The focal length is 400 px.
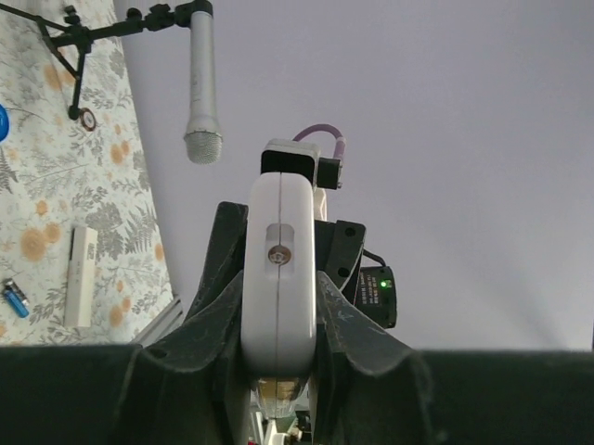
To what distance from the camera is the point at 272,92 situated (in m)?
0.848

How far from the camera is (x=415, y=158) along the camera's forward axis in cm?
84.6

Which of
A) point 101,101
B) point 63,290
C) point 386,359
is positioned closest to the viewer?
point 386,359

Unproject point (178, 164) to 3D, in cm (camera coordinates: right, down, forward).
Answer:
(-26.8, -13.1, 90.0)

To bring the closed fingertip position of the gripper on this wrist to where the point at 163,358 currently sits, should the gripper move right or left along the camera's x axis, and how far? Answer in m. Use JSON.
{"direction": "left", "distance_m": 0.019}

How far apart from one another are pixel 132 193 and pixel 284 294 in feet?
2.607

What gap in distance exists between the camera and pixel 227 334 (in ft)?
0.280

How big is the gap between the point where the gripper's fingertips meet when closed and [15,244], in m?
0.503

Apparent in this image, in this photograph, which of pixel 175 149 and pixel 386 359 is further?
pixel 175 149

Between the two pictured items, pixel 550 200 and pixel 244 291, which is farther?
pixel 550 200

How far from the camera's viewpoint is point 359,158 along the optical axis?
33.77 inches

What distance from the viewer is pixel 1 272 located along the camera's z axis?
47.7cm

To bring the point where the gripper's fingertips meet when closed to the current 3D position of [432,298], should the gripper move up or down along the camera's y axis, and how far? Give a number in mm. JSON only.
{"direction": "down", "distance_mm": 154}

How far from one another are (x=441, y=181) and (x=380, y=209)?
140 millimetres

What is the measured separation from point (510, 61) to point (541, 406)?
0.915 metres

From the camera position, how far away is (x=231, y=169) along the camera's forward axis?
0.891m

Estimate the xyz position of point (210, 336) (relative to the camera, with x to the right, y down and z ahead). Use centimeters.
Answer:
(-1.8, 2.4, 8.2)

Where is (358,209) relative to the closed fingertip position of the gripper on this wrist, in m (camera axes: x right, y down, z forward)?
(0.139, -0.048, 0.732)

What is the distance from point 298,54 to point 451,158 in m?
0.385

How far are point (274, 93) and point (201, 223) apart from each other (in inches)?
13.22

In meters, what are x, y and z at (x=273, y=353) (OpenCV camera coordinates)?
(-0.005, 0.029, 0.088)

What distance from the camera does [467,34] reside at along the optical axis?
784 millimetres

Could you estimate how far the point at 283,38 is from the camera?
32.39 inches

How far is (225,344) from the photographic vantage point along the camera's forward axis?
0.262ft

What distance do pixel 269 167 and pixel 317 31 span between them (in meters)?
0.621

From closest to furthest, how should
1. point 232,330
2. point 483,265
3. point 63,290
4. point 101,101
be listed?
point 232,330, point 63,290, point 101,101, point 483,265

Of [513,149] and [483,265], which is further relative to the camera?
[483,265]
